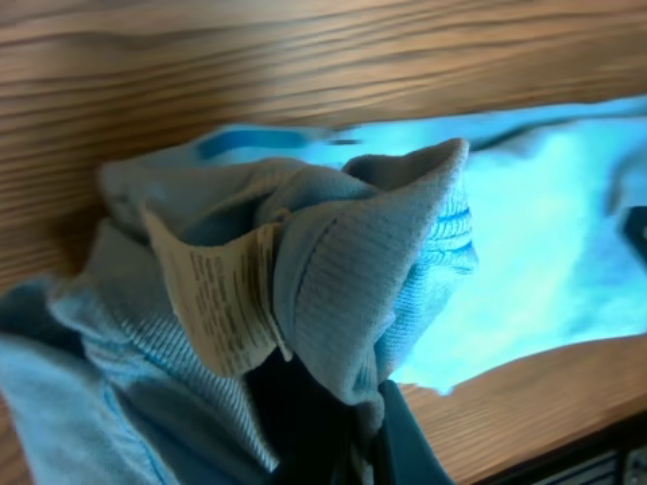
<question>What's the distance from my viewpoint to pixel column 337, row 146 in m? Roughly is fine.</question>
<answer>0.21 meters.</answer>
<question>For this image, determine the depth of pixel column 120, row 97. Give it in m. Roughly is fine.</question>
<answer>0.19 meters.</answer>
<question>Which is at a greater distance from the camera, pixel column 546, row 380 or pixel column 611, row 138?</question>
<answer>Pixel column 546, row 380.</answer>
<question>I want to know how far pixel column 433, row 138 is from the camera. Give it in m. Roughly is fine.</question>
<answer>0.22 meters.</answer>
<question>In this picture, how far from the camera is pixel column 600, row 22 in m? Roughly is fine.</question>
<answer>0.21 meters.</answer>
<question>Quick one: depth of pixel column 70, row 243 in m? Roughly is fine.</question>
<answer>0.21 meters.</answer>
